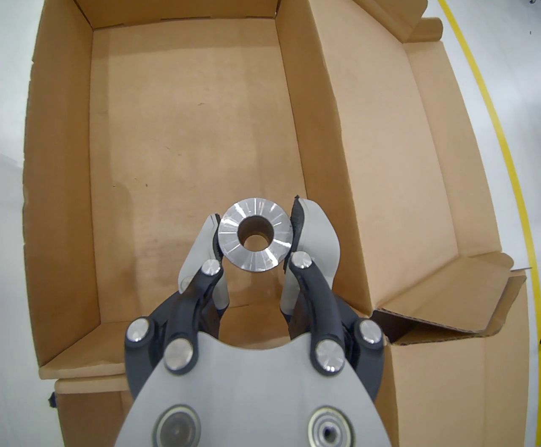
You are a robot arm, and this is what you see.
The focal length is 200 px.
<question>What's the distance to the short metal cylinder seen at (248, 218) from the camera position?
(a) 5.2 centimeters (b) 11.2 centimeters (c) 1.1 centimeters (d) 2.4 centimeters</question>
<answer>b</answer>
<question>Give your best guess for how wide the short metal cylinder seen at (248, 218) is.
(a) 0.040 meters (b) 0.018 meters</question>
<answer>a</answer>
